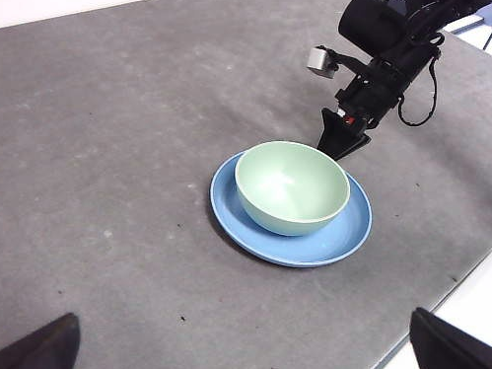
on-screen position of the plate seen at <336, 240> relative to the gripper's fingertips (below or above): above
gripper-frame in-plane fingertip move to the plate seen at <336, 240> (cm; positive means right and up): 11, -14
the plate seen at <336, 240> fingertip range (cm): 42
